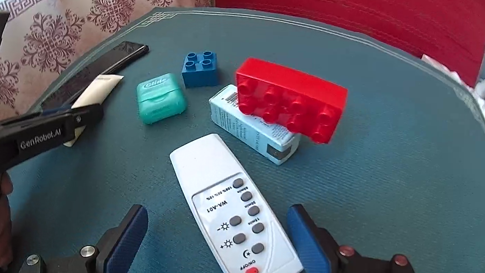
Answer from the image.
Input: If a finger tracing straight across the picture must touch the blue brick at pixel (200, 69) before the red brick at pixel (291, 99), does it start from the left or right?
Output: Left.
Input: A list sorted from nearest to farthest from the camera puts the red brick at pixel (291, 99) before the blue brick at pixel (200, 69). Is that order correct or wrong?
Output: Correct.
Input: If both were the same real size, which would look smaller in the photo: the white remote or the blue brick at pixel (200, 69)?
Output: The blue brick.
